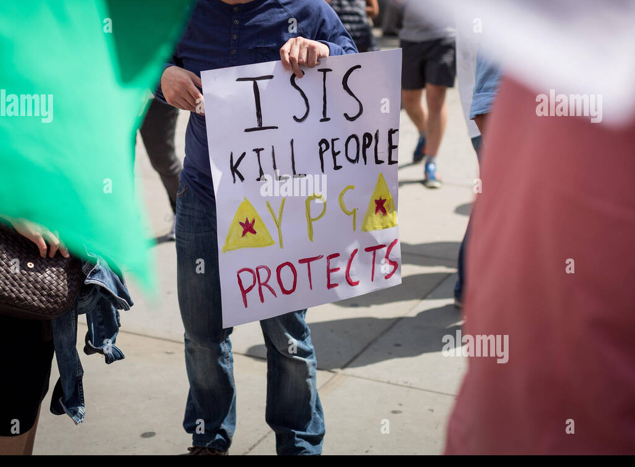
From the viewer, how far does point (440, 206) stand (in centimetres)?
632

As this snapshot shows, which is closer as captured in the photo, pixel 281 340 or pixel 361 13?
pixel 281 340

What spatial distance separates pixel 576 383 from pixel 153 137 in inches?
167

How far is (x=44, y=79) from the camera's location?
112 cm

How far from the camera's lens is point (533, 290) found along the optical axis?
1.04m

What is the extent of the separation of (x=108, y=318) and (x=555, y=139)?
187 centimetres

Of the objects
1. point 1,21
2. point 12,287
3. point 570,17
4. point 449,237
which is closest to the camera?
point 570,17

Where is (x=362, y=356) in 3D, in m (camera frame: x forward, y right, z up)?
(4.03, 0.22, -0.61)

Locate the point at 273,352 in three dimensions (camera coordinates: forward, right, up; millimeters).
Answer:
(2896, -158, -425)

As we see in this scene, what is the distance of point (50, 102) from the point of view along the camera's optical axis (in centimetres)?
114

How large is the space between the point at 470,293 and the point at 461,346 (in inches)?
118

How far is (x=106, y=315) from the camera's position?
2.54 metres

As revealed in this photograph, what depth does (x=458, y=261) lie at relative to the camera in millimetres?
4412

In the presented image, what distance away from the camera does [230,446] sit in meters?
3.09

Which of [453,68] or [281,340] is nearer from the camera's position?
[281,340]

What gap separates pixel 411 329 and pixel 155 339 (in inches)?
53.3

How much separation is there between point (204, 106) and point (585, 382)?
171cm

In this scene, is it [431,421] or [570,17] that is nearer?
[570,17]

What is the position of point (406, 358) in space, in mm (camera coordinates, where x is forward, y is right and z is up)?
(4010, 438, -616)

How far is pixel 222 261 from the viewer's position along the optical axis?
2.57m

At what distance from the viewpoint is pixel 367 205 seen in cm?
273

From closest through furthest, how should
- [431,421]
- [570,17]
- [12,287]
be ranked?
[570,17]
[12,287]
[431,421]

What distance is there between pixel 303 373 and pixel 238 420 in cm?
72
